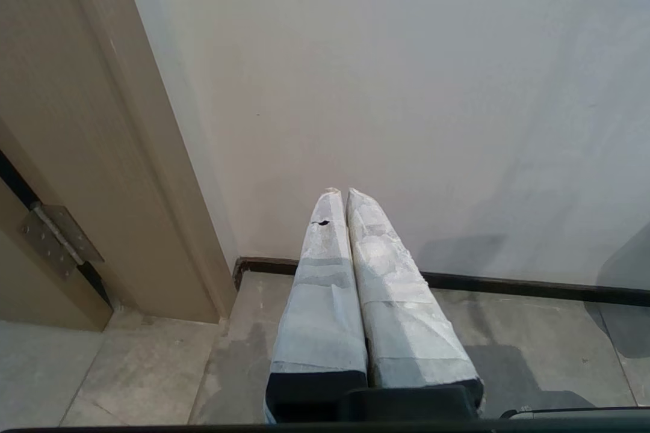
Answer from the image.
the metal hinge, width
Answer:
about 0.089 meters
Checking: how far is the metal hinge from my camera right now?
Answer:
about 0.716 meters
